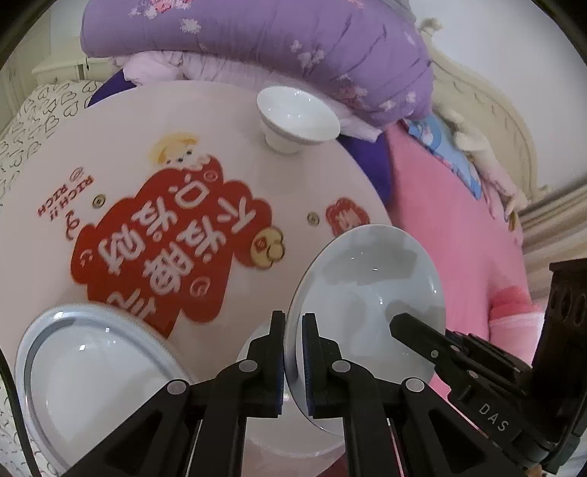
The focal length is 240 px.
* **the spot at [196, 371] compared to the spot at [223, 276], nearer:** The spot at [196, 371].
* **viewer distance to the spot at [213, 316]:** 238 mm.
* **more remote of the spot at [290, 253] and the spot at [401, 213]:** The spot at [401, 213].
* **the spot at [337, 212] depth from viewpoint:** 361 mm.
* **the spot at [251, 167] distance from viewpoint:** 336 mm.
